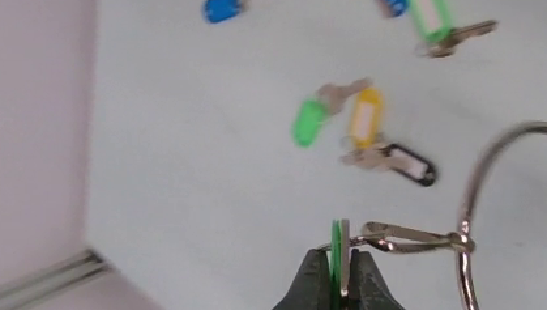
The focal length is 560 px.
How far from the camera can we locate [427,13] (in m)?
0.396

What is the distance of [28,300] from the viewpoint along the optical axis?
0.768 m

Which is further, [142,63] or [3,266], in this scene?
[3,266]

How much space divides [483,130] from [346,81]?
121 mm

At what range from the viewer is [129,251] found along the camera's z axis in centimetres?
74.1

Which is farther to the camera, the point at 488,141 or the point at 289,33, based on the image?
the point at 289,33

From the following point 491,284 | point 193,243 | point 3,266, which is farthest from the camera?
point 3,266

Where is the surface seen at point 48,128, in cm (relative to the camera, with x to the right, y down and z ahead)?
(-25.6, -2.9, 69.3)

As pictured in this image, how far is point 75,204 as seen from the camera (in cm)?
77.6

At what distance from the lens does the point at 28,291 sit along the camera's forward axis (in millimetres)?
771

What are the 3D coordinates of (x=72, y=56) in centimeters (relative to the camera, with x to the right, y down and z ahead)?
(-22.0, -10.8, 66.8)

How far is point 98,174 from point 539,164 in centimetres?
54.5

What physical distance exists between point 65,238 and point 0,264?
8.5 centimetres

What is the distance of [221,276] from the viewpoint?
2.067 ft

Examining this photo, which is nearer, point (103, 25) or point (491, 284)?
point (491, 284)

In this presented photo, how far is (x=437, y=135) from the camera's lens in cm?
41.5

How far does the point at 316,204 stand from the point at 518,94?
0.211 m

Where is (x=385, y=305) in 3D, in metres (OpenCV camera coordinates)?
(0.020, 0.026, 0.096)

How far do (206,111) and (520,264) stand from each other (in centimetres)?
33.2

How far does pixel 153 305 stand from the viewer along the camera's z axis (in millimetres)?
787

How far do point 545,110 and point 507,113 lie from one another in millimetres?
26

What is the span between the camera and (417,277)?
0.457 meters

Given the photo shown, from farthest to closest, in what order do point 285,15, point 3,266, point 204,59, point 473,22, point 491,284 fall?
point 3,266 > point 204,59 > point 285,15 > point 491,284 > point 473,22
